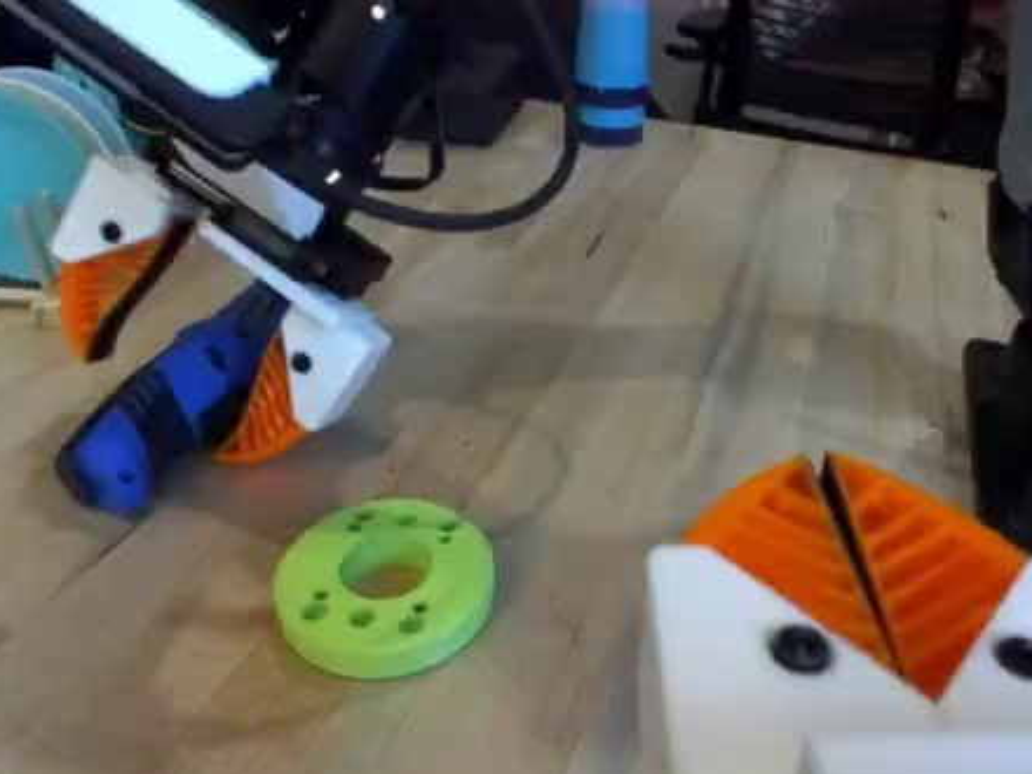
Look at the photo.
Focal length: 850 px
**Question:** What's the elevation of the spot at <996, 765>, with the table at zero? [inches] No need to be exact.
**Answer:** About 9 inches.

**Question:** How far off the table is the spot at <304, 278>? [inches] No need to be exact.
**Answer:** About 4 inches.

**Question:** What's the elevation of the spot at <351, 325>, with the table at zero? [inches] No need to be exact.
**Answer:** About 3 inches.

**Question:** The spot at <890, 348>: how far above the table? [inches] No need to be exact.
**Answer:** About 0 inches.

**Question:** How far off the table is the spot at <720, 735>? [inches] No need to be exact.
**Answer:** About 8 inches.

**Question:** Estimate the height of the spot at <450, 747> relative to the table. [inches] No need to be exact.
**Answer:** About 0 inches.

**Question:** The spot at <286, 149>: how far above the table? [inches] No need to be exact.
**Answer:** About 6 inches.

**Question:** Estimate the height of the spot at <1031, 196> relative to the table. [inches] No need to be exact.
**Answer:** About 6 inches.

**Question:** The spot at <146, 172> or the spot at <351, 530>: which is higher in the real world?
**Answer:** The spot at <146, 172>.

